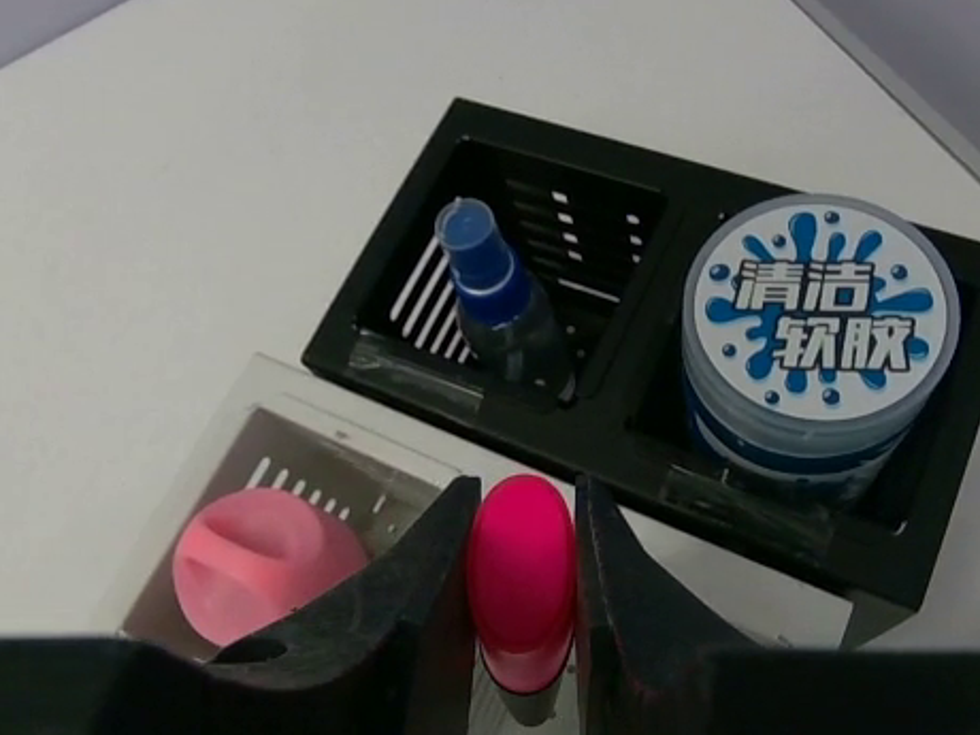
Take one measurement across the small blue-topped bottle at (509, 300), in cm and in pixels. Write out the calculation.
Actual size ≈ 2.8 cm
Endpoints: (461, 325), (539, 286)
Size in the image = √((539 - 461)² + (325 - 286)²) = 87 px
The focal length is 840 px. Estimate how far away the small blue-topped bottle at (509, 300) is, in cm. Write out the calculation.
Distance = focal length × actual size / size in the image = 840 × 2.8 / 87 = 27.0 cm
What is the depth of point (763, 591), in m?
0.21
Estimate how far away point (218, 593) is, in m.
0.20
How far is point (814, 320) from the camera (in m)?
0.20
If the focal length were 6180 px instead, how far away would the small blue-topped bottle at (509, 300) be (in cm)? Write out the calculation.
Distance = focal length × actual size / size in the image = 6180 × 2.8 / 87 = 198.9 cm
